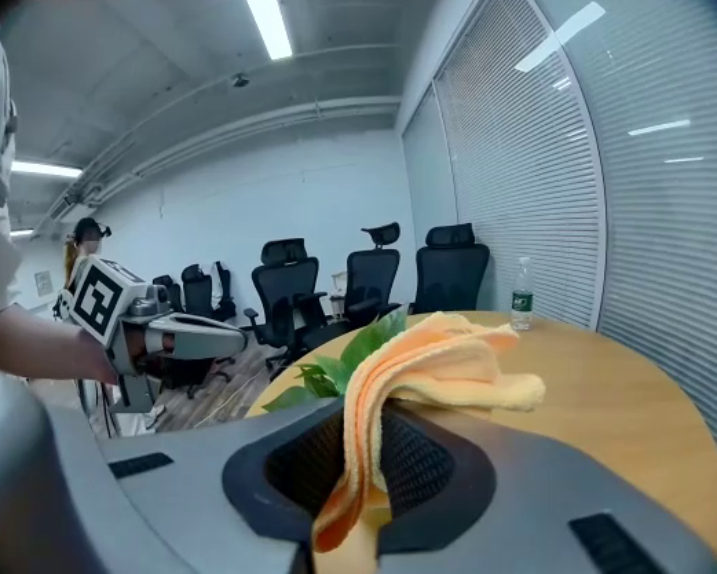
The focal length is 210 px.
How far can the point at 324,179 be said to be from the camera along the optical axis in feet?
8.868

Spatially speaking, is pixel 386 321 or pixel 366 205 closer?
pixel 386 321

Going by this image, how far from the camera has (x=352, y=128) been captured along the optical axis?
259.9 cm

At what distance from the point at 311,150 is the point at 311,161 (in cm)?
17.4

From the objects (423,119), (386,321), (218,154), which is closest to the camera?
(386,321)

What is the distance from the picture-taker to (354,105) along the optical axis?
208.7 centimetres

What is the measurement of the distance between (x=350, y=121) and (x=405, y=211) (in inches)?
61.79

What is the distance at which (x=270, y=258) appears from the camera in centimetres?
140.5

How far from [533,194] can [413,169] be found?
6.009 ft

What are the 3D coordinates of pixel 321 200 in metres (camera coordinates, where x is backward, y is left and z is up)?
(-2.740, 0.513, 1.197)

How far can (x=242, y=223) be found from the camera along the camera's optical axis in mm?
2750

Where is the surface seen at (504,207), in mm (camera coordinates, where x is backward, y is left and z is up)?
(-997, -823, 460)

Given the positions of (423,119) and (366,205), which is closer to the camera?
(423,119)

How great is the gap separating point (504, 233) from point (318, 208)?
7.661ft

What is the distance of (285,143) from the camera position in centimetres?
262.3

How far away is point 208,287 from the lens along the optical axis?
1.816 meters

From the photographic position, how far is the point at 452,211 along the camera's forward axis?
160.7cm

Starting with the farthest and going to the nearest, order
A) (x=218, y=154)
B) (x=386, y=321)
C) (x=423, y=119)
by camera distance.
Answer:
(x=218, y=154) → (x=423, y=119) → (x=386, y=321)

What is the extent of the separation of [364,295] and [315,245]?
149.5 cm

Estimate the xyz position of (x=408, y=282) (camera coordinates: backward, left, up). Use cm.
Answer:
(-284.2, -68.9, 5.9)

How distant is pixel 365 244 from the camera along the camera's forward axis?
280.8 centimetres

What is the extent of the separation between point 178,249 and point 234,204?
1.248 meters

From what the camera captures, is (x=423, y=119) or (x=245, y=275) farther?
(x=245, y=275)
